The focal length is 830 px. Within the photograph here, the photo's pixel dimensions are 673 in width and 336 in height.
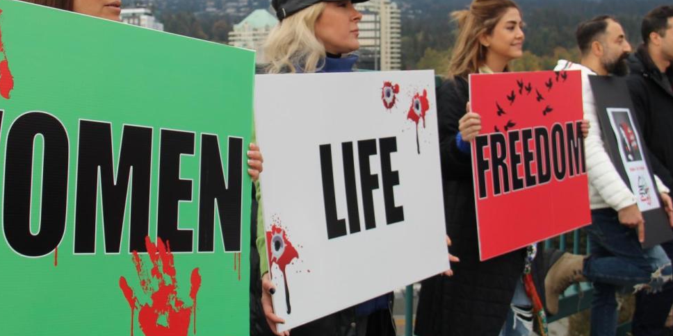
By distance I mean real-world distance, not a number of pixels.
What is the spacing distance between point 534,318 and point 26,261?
2675 millimetres

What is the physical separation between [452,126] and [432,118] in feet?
0.99

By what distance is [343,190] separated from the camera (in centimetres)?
269

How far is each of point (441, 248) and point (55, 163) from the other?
1764mm

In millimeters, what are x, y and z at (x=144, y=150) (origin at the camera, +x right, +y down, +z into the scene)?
(-448, -40, 1921)

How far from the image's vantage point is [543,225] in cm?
374

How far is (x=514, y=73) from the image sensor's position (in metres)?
3.53

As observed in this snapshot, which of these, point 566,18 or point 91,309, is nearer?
point 91,309

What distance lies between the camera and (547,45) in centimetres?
5361

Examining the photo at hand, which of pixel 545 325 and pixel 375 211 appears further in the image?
pixel 545 325

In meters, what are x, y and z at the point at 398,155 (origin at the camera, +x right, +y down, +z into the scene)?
(0.22, -0.04, 2.97)

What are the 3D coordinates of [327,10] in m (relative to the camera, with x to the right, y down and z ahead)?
(-0.03, -0.54, 2.84)

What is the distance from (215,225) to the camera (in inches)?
83.0

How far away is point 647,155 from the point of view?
4.65 metres

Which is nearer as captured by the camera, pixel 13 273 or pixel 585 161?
pixel 13 273

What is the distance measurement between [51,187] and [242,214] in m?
0.59

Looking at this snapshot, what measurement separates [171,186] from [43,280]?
1.31 feet

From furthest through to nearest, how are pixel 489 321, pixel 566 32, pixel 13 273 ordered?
pixel 566 32, pixel 489 321, pixel 13 273

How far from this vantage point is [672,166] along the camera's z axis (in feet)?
16.2

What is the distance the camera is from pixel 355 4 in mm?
3014

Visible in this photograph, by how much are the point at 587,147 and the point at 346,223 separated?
78.4 inches

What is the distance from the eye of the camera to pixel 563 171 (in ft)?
13.0

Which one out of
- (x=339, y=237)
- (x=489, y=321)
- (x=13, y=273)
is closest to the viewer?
(x=13, y=273)
